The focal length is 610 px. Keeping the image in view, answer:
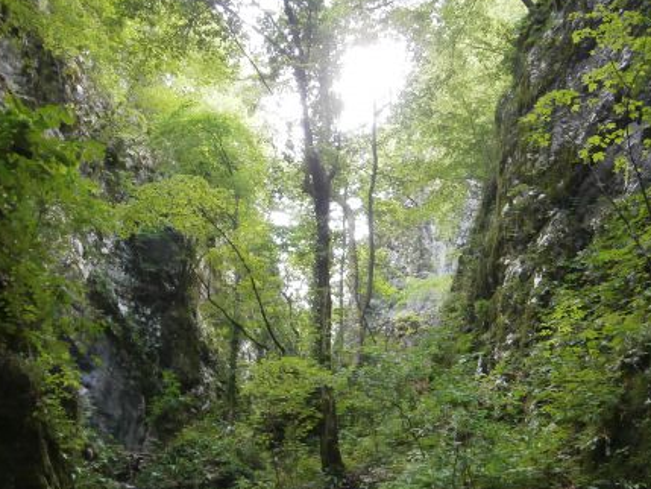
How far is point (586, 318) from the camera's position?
7.55 metres

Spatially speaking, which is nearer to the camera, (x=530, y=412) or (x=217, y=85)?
(x=530, y=412)

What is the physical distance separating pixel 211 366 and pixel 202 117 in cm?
763

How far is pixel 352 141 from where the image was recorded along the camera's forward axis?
50.6ft

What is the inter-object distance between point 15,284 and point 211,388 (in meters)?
14.1

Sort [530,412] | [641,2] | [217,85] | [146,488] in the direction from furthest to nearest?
1. [217,85]
2. [146,488]
3. [641,2]
4. [530,412]

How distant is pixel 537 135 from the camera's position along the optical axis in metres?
6.92

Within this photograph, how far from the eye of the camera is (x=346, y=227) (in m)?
20.6

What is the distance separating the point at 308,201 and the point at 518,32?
653cm

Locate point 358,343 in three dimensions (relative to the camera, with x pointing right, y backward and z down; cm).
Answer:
(87, -1581, 260)

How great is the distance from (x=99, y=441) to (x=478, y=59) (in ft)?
42.8

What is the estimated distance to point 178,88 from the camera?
2164cm

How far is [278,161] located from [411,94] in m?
3.58

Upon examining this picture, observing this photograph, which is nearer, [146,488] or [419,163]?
[146,488]

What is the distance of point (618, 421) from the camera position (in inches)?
228

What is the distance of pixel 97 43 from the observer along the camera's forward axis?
32.1 feet

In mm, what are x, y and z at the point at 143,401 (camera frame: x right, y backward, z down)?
(-4558, -15203, 3939)

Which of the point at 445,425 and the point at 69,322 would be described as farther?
the point at 445,425

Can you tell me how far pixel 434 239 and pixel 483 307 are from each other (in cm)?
2111

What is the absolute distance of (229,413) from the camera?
1715 cm

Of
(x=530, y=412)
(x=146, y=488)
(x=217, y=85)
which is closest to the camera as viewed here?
(x=530, y=412)

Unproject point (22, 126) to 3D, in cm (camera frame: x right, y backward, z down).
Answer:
(-253, -517, -98)

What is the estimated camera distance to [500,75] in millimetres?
15376
